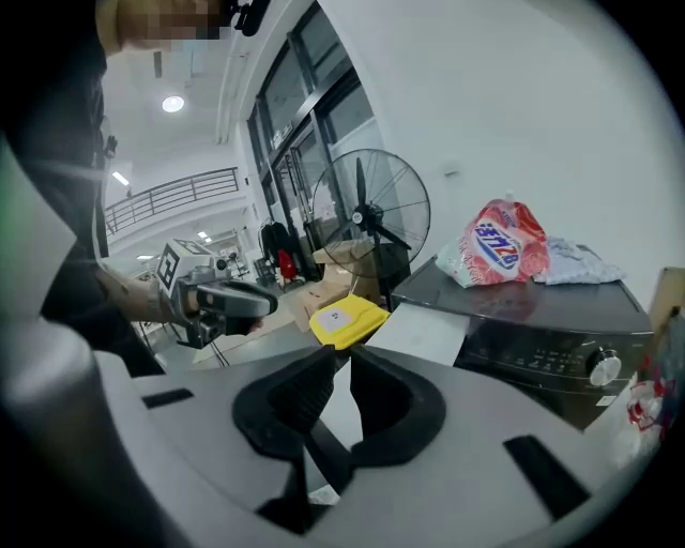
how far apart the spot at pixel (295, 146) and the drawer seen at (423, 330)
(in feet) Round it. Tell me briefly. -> ~9 feet
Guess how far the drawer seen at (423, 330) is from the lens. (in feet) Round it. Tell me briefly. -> Maybe 1 foot.
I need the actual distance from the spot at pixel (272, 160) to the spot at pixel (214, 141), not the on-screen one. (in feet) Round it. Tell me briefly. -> They're about 9 feet apart.
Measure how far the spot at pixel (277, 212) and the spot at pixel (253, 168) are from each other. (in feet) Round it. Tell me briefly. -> Roughly 5 feet in a straight line.
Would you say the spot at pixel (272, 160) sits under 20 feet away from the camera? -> yep
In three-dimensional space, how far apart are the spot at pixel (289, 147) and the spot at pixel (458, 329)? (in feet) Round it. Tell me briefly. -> Best guess: 10 feet.
